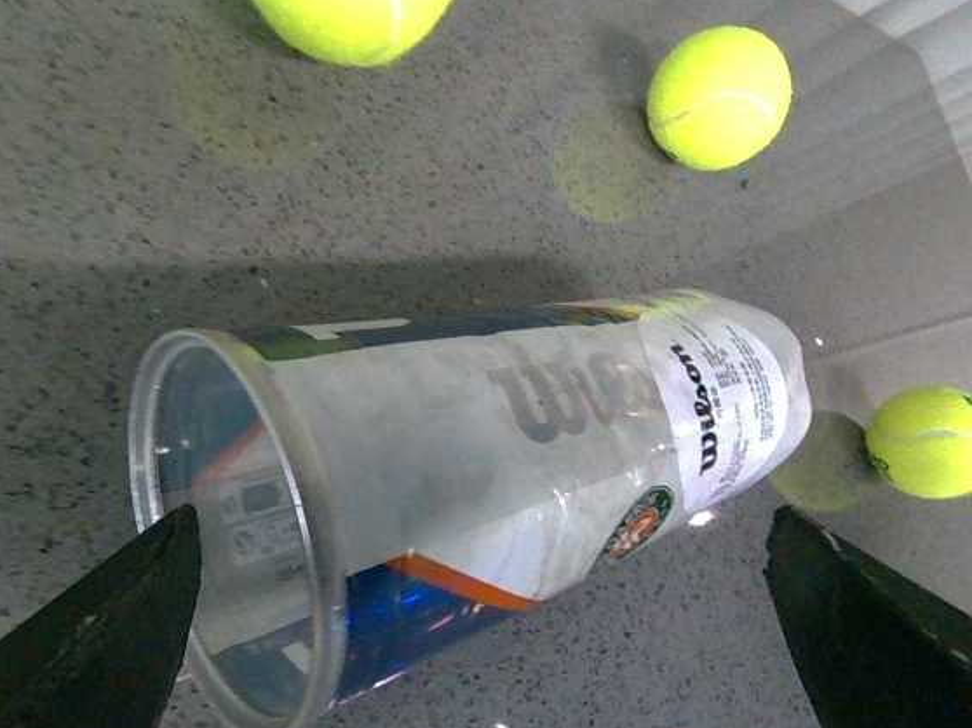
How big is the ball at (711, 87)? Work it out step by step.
Real span ≈ 6.6 cm
Endpoints: (673, 49), (768, 144)
Span in the image = sqrt((768 - 673)^2 + (144 - 49)^2) = 134 px
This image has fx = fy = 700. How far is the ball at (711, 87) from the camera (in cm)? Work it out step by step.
Depth = focal length * real span / span in the image = 700 * 6.6 / 134 = 34.5 cm
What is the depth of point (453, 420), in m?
0.131
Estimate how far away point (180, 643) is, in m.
0.096
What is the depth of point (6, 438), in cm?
14.3
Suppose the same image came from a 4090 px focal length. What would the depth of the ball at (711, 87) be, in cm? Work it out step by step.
Depth = focal length * real span / span in the image = 4090 * 6.6 / 134 = 201.4 cm
